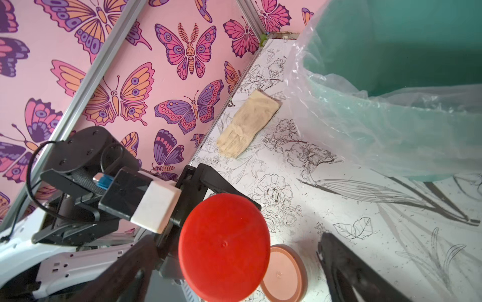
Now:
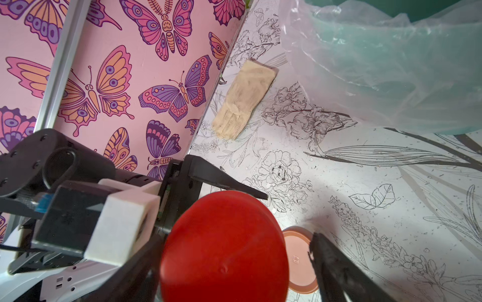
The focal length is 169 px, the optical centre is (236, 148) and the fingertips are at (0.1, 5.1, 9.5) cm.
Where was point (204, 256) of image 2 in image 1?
[212, 233]
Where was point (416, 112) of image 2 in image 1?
[380, 158]
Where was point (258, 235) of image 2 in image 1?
[251, 224]
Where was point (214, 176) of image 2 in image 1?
[220, 183]
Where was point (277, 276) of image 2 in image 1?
[261, 255]
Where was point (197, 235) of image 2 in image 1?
[208, 218]
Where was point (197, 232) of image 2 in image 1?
[208, 216]
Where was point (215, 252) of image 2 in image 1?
[220, 231]
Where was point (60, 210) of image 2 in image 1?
[119, 186]
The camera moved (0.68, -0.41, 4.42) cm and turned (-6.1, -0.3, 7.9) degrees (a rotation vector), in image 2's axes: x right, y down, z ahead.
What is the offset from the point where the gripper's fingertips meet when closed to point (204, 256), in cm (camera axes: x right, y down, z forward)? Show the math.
Match in image 1: (212, 233)
Lens distortion: small
With the camera's turn undone = (212, 233) rotated by (6.1, 0.3, -7.9) degrees = (224, 214)
Shift in y = 214 − 256 = -42 px
Pixels from centre = 214 − 148 = 66 px
Depth = (focal length × move down − pixels from centre × move ahead) ÷ shift = (169 × (-0.41) − 66 × 4.42) ÷ (-42) = (-69.29 − 291.72) ÷ (-42) = -361.01 ÷ (-42) = 8.6 cm
Right of the camera ≈ -1.6 cm
Down from the camera ≈ 5.1 cm
From the fingertips = (right, down, depth) − fingertips = (-1.6, 5.1, 8.6) − (0.1, 5.1, 9.5) = (-1.7, 0.0, -0.9) cm
Between the fingers? yes
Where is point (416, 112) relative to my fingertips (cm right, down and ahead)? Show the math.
Match in image 1: (380, 158)
Lens distortion: small
With the camera's turn undone = (380, 158) rotated by (6.1, 0.3, -7.9) degrees = (381, 120)
Shift in x = 381 − 416 = -35 px
Pixels from centre = 381 − 236 = 145 px
Depth = (focal length × move right − pixels from centre × move ahead) ÷ shift = (169 × 0.68 − 145 × 4.42) ÷ (-35) = (114.92 − 640.9) ÷ (-35) = -525.98 ÷ (-35) = 15.0 cm
Right of the camera ≈ 15.9 cm
Down from the camera ≈ -2.9 cm
From the fingertips = (right, down, depth) − fingertips = (15.9, -2.9, 15.0) − (0.1, 5.1, 9.5) = (15.8, -8.0, 5.5) cm
Between the fingers? no
